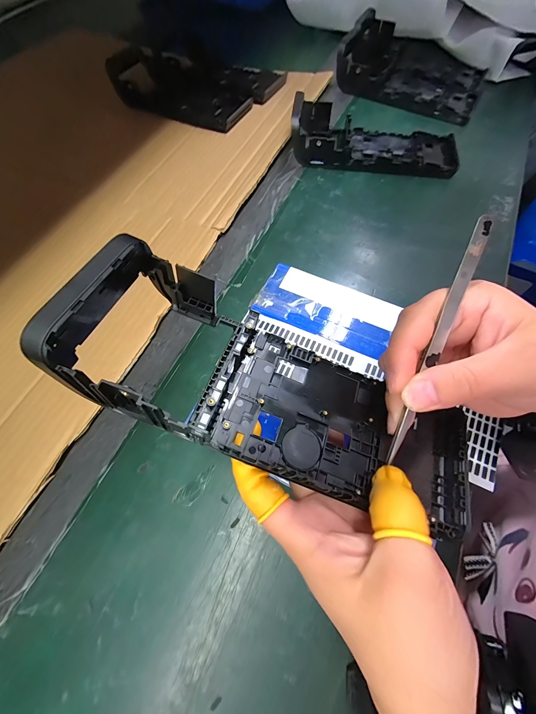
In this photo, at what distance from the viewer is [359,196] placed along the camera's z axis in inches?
13.59

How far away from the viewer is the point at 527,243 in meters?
0.715

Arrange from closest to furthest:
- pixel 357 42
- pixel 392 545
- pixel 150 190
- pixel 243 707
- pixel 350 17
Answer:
pixel 392 545 → pixel 243 707 → pixel 150 190 → pixel 357 42 → pixel 350 17

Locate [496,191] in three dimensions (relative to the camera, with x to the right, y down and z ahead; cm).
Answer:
(28.8, -20.9, 34.7)

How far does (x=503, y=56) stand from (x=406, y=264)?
467 mm

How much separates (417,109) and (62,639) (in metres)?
0.699

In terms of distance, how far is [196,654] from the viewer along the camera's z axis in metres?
0.176

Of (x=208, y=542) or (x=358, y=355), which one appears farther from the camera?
(x=358, y=355)

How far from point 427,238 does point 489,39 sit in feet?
1.408

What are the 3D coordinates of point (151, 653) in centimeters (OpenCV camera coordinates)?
(-7.5, 19.2, 17.8)

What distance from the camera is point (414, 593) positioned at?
97 millimetres

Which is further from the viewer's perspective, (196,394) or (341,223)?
(341,223)

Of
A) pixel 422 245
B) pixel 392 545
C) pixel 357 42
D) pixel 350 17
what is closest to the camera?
pixel 392 545

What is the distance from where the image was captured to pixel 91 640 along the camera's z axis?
180 millimetres

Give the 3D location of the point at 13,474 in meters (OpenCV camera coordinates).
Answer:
(-0.199, 0.093, 0.215)

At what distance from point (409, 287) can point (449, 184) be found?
0.624 ft

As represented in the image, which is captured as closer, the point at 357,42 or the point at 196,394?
the point at 196,394

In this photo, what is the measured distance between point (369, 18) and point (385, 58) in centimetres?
8.7

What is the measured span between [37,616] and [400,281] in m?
0.403

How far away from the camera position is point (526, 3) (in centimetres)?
38.1

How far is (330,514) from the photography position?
0.136m

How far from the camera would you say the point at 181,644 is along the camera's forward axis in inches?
7.04

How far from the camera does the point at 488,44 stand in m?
0.444
